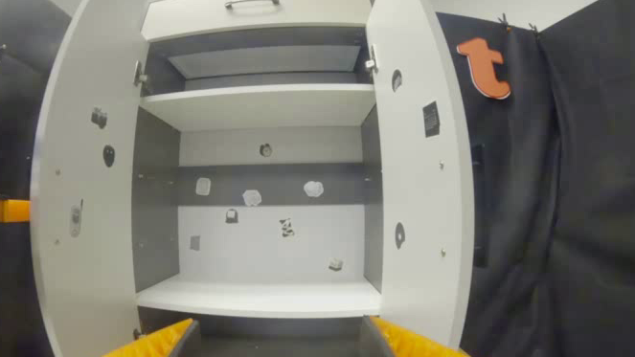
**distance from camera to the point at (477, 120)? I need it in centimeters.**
86.8 cm.

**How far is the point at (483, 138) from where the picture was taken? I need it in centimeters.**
86.3 cm.

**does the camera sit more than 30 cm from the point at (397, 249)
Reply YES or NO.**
YES.

